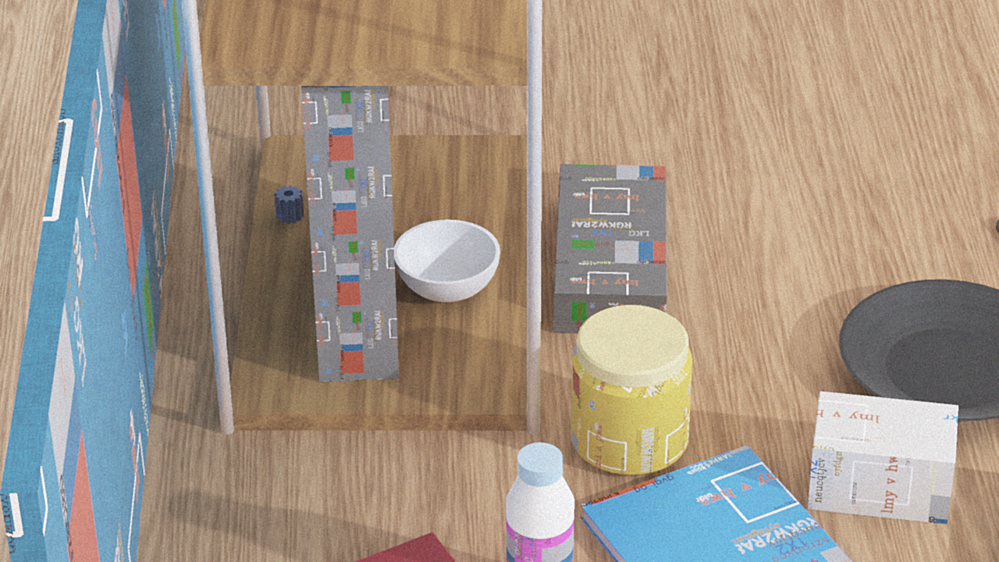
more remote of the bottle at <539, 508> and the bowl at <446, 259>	bowl
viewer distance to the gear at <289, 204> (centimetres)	218
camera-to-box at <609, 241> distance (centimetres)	213
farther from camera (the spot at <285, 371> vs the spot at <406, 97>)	spot at <406, 97>
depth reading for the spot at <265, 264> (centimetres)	215
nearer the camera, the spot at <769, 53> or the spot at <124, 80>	spot at <124, 80>
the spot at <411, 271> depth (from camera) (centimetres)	212
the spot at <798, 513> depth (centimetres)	192
